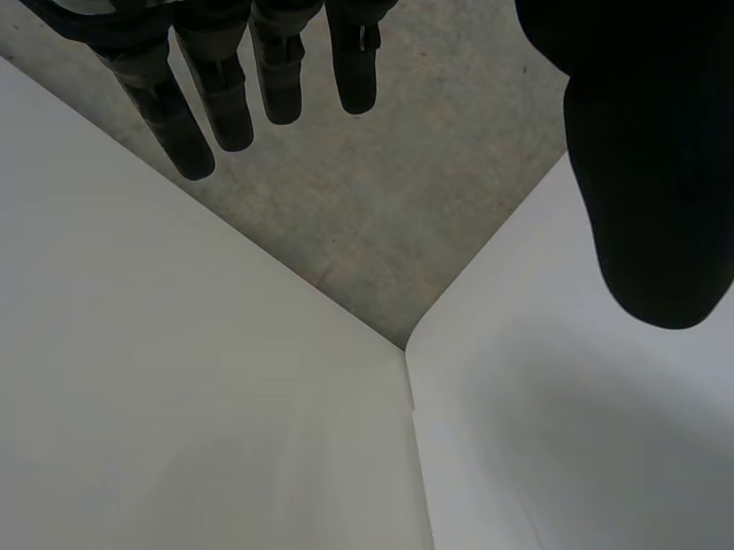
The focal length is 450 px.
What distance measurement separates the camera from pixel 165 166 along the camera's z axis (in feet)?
1.724

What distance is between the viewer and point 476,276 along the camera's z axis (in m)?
0.517

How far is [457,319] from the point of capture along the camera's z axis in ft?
1.600
